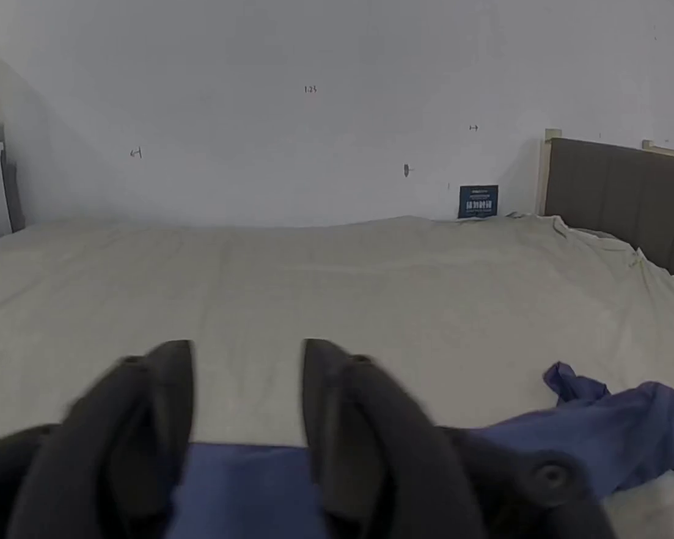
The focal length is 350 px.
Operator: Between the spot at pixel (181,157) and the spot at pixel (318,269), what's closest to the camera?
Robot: the spot at pixel (318,269)
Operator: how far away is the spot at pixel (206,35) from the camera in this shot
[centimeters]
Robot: about 91.6 centimetres
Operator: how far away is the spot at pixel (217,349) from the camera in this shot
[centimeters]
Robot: about 51.3 centimetres
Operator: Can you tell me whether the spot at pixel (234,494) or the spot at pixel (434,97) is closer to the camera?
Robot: the spot at pixel (234,494)
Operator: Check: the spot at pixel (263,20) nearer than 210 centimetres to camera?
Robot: yes
